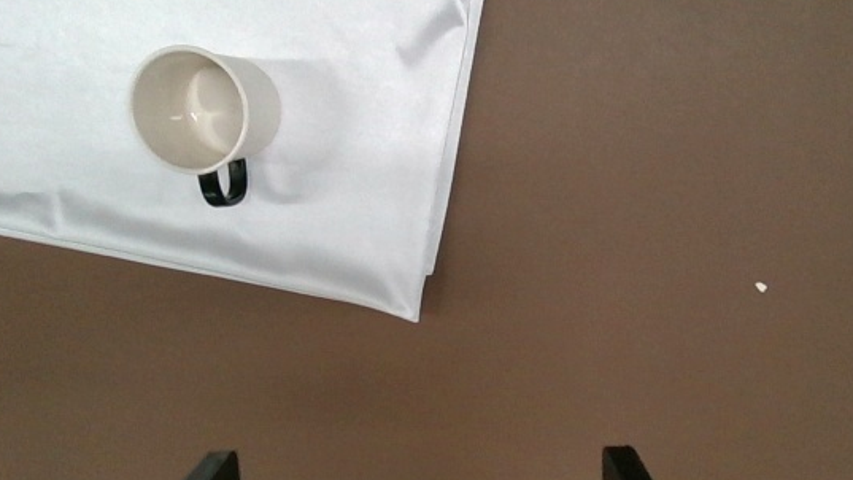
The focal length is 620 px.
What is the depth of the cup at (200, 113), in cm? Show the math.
True size ≈ 9.9 cm
Edges: (174, 167), (229, 56)
Size in pixels = √((229 − 174)² + (167 − 56)²) = 124 px
Distance = focal length × true size ÷ size in pixels = 620 × 9.9 ÷ 124 = 49.5 cm
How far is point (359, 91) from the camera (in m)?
0.53
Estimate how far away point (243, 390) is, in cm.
59.6
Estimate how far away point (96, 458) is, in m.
0.62
